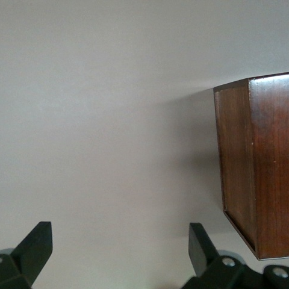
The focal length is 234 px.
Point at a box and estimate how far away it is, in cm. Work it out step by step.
Position in the image: (277, 162)
Endpoints: (269, 75), (283, 257)
Apparent span = √((283 - 269)² + (257 - 75)²) = 183 px
Physical span ≈ 34.1 cm
Distance from the camera = focal length × physical span / apparent span = 234 × 34.1 / 183 = 43.6 cm
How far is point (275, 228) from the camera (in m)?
0.43
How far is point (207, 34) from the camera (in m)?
0.58
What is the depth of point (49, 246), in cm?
15.4
